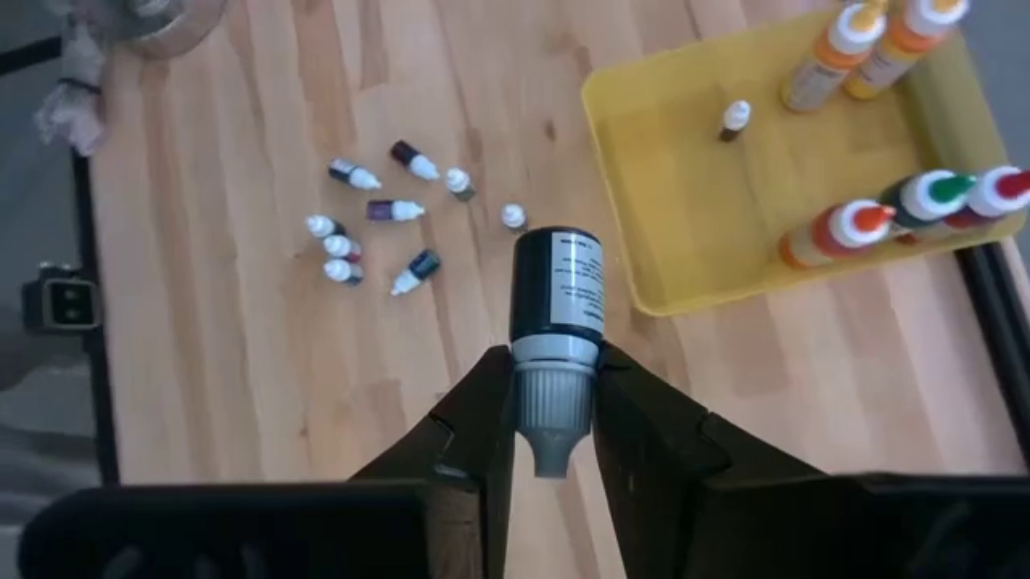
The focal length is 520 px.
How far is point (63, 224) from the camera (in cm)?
50.9
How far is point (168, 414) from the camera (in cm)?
47.0
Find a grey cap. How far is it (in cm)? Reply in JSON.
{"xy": [552, 383], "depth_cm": 9.5}
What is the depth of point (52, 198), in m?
0.517
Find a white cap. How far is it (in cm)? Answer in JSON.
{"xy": [737, 111], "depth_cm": 38.7}
